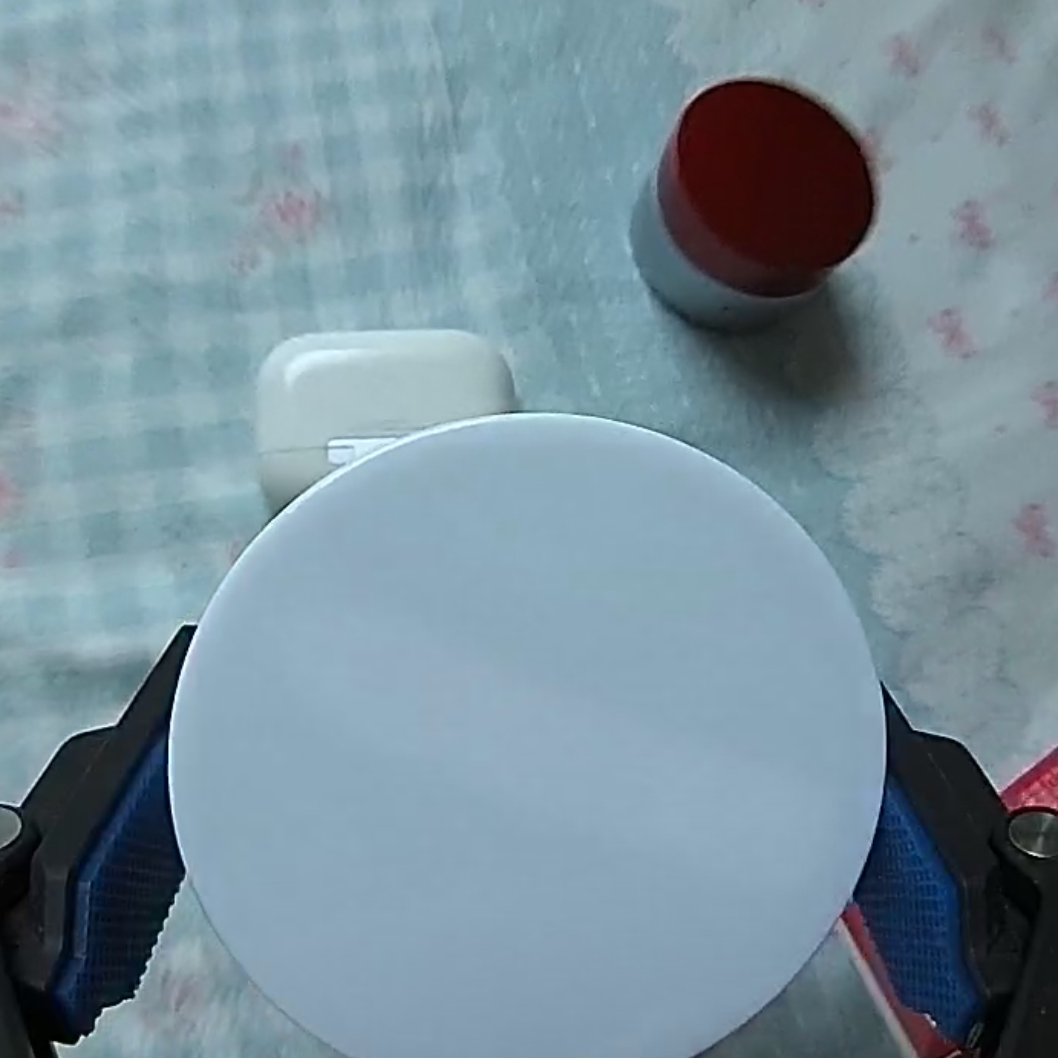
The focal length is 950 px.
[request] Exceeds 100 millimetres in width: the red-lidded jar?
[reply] no
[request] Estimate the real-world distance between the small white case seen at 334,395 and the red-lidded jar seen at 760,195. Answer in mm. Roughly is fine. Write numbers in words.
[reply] one hundred seven millimetres
